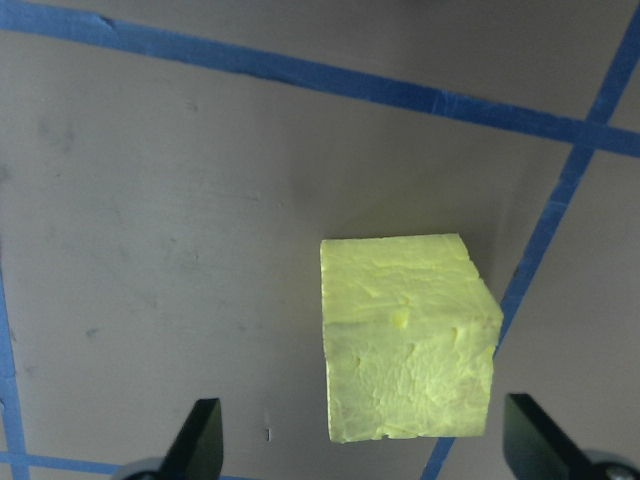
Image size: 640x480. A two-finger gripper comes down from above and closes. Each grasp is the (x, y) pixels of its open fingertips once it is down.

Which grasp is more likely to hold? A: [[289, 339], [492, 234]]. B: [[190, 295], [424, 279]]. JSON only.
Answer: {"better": "A", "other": "finger_hits_object"}

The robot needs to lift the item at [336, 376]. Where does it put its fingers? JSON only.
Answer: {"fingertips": [[290, 325], [502, 329]]}

